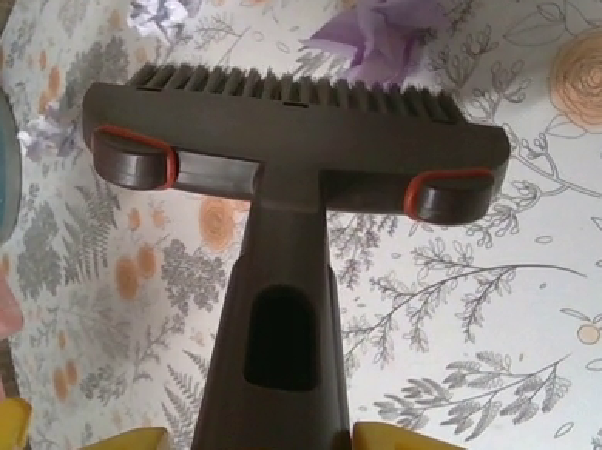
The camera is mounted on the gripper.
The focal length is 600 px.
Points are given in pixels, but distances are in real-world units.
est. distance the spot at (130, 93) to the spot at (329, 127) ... 7.0 cm
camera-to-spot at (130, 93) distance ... 20.4 cm
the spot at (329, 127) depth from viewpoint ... 19.6 cm
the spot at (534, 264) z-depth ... 26.8 cm
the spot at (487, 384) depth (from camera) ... 28.7 cm
